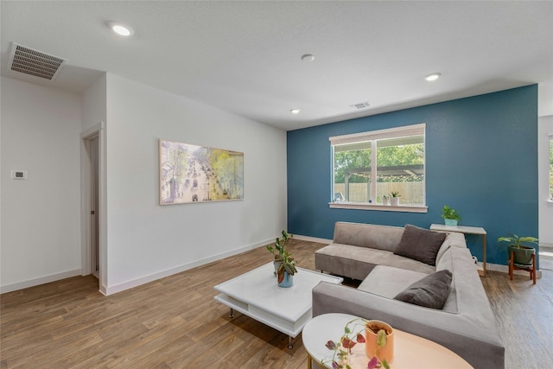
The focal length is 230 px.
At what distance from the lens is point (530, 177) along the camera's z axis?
126 inches

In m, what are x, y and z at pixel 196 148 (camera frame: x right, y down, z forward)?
(-1.30, -0.59, 3.70)

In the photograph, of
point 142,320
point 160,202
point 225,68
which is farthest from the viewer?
point 160,202

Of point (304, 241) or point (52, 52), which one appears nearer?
point (52, 52)

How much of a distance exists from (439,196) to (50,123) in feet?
19.8

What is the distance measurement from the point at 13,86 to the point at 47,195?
142 cm

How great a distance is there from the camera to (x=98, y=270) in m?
3.52

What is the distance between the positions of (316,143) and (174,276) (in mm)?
3871

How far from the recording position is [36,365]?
168cm

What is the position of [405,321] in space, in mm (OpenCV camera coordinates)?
(629, 664, 1106)

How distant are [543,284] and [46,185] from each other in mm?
6701

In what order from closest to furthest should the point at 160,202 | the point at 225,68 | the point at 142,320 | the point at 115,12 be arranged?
the point at 115,12
the point at 142,320
the point at 225,68
the point at 160,202

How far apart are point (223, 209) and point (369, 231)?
2485mm

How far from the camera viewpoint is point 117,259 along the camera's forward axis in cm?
280

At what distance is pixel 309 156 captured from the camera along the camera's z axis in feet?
17.6

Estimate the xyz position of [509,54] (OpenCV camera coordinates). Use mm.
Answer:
(2454, -1375, 2396)

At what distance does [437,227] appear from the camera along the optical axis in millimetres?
3516

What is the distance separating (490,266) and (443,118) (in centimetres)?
242

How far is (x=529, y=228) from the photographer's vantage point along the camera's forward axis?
3.23 m

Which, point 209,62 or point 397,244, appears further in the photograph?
point 397,244

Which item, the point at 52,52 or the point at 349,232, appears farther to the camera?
the point at 349,232

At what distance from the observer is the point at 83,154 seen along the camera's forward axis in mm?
3391

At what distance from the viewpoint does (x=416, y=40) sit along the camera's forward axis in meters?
2.15
